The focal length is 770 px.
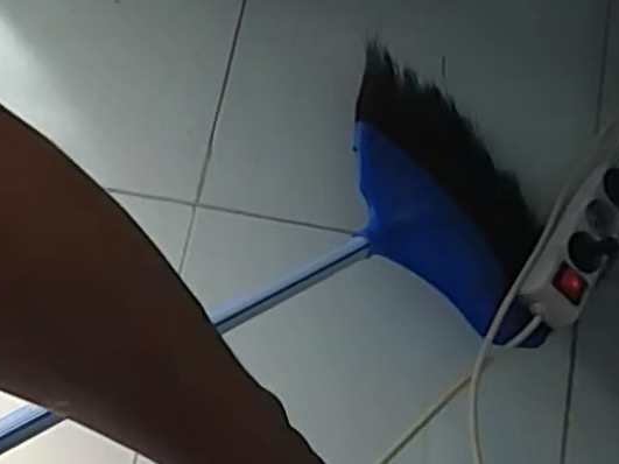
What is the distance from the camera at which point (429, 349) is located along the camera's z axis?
0.672 metres

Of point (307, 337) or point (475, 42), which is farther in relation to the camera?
point (475, 42)

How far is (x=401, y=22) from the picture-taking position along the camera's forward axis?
845 millimetres

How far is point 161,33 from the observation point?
871 mm

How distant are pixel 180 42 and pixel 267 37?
9.9 cm

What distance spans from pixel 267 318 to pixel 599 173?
33.5 centimetres

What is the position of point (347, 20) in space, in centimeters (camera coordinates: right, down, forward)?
(4.2, -23.3, 85.8)

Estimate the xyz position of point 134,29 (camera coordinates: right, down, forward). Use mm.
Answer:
(-198, -229, 868)

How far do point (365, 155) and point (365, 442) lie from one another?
0.810 feet

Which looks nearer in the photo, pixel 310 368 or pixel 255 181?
pixel 310 368

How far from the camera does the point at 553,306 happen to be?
2.233 ft

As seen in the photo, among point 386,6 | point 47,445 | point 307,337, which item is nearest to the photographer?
point 307,337

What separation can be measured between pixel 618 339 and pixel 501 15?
355mm

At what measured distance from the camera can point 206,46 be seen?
34.17 inches

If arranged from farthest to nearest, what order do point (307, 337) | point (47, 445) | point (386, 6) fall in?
point (386, 6) → point (47, 445) → point (307, 337)

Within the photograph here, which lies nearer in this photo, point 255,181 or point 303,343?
point 303,343

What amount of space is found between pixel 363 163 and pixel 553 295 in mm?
199

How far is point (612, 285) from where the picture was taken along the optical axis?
0.783m

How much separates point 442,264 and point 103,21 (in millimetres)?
474

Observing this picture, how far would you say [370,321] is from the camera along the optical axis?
2.180 feet

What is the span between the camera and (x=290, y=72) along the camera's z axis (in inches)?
33.59

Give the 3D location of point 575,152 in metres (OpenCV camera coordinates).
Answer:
(0.264, -0.079, 0.783)

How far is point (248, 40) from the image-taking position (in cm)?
86.8
